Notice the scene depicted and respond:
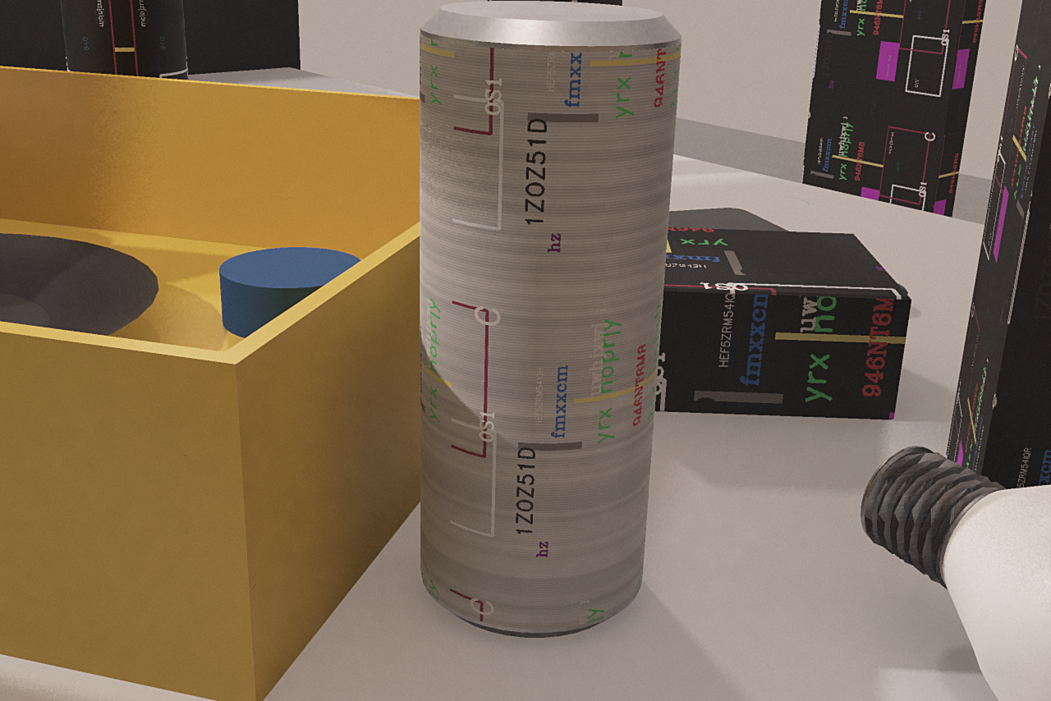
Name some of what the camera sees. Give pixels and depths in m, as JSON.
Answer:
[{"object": "box", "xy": [778, 326], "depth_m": 0.379}]

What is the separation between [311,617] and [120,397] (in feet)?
0.228

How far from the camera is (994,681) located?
9.06 inches

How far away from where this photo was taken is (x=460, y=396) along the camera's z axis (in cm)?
25.1

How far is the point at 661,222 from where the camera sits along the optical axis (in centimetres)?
24.7

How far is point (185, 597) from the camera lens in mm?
239

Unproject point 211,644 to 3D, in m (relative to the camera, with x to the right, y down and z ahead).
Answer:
(-0.063, 0.059, 0.241)

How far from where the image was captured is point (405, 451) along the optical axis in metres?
0.312

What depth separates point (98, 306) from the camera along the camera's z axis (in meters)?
0.429

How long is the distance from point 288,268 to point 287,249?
26 mm

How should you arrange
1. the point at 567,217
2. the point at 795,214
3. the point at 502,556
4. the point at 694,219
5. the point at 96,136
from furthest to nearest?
the point at 795,214, the point at 694,219, the point at 96,136, the point at 502,556, the point at 567,217

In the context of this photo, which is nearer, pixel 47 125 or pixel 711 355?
pixel 711 355

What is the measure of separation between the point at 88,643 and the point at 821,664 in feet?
0.513

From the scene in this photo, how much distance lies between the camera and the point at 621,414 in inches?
9.96

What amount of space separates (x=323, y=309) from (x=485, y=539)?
0.197 feet

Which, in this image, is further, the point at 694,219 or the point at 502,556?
the point at 694,219

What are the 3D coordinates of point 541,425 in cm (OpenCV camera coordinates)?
(0.3, 1.5, 24.7)

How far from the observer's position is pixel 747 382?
0.386m
